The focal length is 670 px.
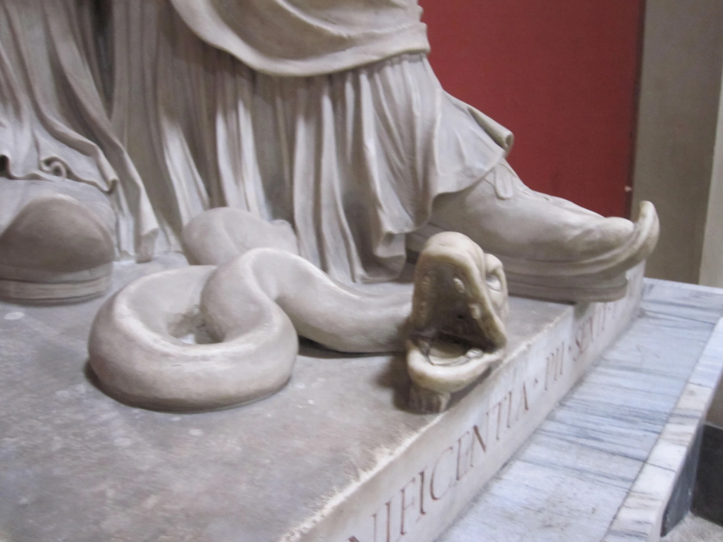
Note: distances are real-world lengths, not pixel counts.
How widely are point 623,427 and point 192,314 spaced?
827mm

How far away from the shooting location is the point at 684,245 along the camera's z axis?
2.36m

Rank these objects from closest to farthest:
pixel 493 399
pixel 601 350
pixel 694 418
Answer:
pixel 493 399, pixel 694 418, pixel 601 350

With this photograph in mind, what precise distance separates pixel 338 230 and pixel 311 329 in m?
0.37

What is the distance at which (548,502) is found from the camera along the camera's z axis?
1052 mm

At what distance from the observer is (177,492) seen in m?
0.74

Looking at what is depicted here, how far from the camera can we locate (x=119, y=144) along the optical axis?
1486 mm

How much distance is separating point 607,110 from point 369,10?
139 centimetres

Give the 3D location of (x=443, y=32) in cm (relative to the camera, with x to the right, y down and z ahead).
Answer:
(29, -84, 236)

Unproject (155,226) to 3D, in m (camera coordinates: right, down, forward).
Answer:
(-0.45, -0.10, 1.46)

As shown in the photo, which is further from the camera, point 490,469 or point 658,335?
point 658,335

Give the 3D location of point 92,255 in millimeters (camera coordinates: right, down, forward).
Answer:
(-493, -28, 1231)

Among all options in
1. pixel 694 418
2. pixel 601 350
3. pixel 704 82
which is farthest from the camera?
pixel 704 82

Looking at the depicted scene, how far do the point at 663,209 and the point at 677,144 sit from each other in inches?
9.1

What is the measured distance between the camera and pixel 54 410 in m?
0.92

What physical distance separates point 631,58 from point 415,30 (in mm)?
1300

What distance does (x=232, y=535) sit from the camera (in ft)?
2.25

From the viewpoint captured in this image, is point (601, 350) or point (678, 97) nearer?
point (601, 350)

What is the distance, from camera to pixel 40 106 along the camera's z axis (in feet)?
4.76

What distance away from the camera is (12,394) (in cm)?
96

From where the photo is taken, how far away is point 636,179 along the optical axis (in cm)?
240

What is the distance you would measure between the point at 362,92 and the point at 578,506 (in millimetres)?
841

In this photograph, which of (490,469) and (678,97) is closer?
(490,469)
